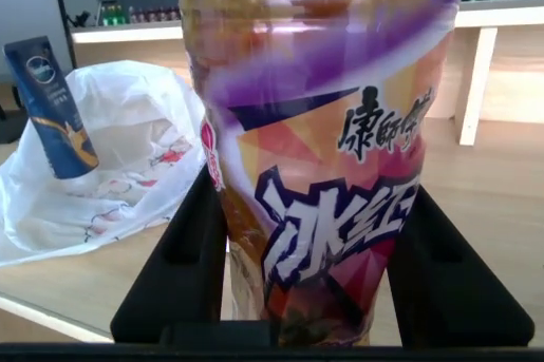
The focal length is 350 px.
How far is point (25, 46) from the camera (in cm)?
39.3
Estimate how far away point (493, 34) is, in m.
0.413
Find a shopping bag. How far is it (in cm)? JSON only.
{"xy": [78, 193], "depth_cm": 45.9}
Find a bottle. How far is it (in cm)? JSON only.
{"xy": [321, 163], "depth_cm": 7.0}
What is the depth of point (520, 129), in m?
0.506
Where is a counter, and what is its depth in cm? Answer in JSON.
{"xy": [531, 214], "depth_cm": 34.4}
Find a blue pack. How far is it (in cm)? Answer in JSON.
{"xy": [51, 108], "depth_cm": 41.0}
